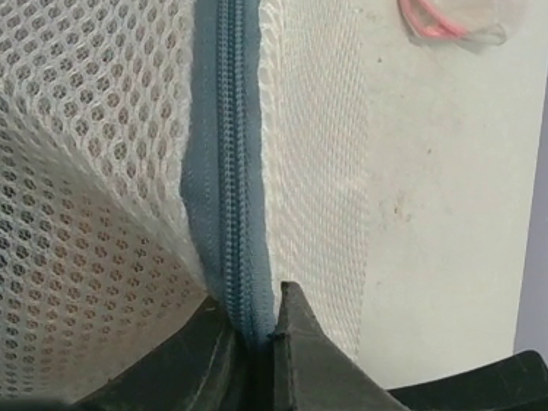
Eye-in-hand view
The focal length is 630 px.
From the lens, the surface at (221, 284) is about 11 cm away.
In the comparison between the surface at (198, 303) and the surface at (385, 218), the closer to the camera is the surface at (198, 303).
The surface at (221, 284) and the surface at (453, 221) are 55 cm apart.
